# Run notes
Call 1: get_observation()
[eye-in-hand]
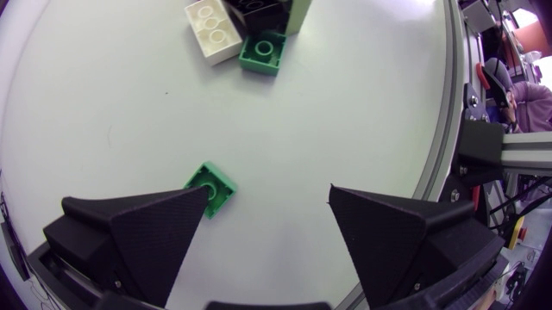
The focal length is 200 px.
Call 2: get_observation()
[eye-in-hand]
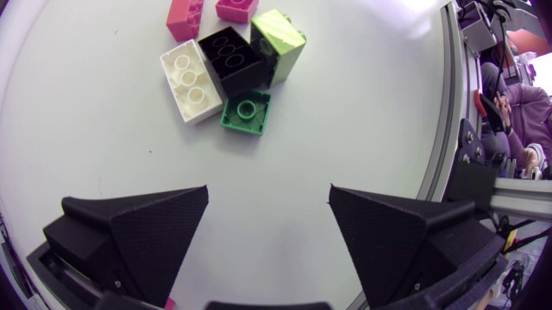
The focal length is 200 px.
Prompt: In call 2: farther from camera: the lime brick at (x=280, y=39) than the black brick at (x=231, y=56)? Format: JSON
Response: {"estimate": false}

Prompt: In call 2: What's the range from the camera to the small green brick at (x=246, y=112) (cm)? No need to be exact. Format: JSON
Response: {"estimate_cm": 15}

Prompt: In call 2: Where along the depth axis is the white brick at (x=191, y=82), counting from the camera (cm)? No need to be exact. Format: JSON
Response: {"estimate_cm": 14}

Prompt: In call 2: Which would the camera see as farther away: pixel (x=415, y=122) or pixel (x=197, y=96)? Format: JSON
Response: {"estimate": "pixel (x=415, y=122)"}

